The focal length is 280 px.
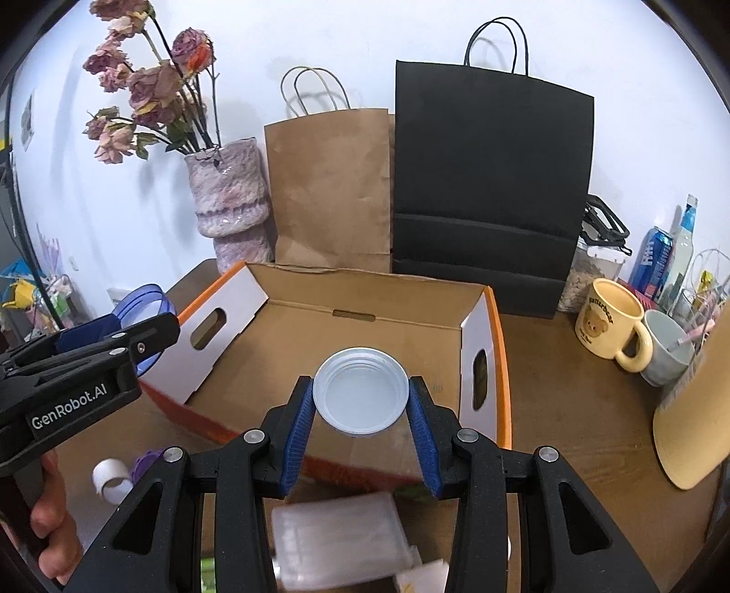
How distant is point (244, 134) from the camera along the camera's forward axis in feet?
1.309

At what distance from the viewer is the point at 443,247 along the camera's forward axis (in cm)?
34.0

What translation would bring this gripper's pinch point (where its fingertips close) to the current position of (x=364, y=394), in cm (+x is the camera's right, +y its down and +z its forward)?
(0.0, -0.3, -2.1)

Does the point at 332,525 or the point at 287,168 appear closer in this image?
the point at 332,525

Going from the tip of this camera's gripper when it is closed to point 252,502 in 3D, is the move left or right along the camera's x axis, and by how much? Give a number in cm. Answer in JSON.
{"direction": "left", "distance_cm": 2.5}

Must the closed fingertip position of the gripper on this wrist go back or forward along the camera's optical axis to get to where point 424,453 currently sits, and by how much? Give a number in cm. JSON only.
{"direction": "back", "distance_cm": 5.4}

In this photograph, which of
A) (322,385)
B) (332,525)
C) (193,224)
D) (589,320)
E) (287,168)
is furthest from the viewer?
(193,224)

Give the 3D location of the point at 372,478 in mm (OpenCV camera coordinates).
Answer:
(7, 103, 149)

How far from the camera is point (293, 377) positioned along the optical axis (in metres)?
0.288

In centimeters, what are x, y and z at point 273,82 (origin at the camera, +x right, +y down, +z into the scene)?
(-14.5, -37.6, 33.4)

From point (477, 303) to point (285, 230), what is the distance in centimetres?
32.2

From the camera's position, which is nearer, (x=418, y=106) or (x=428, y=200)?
(x=418, y=106)

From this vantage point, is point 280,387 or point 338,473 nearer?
point 338,473

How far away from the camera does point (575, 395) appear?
0.238 metres

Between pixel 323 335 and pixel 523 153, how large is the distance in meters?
0.328

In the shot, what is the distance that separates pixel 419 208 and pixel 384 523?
1.050ft

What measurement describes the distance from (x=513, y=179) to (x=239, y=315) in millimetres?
382

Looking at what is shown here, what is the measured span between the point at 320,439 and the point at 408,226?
26.3 centimetres

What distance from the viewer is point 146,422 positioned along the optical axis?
0.230 metres

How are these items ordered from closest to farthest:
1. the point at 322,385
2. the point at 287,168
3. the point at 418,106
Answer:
the point at 322,385 → the point at 418,106 → the point at 287,168

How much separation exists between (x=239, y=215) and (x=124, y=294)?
820 millimetres

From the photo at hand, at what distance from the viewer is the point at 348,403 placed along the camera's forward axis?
4.18 inches

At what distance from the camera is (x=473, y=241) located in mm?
325

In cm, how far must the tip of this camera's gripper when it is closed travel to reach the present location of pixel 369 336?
20.8

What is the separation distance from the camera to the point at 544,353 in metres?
0.295

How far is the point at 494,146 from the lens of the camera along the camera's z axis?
25.3cm

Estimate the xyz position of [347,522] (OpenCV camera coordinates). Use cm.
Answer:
(-0.8, 13.4, 13.9)
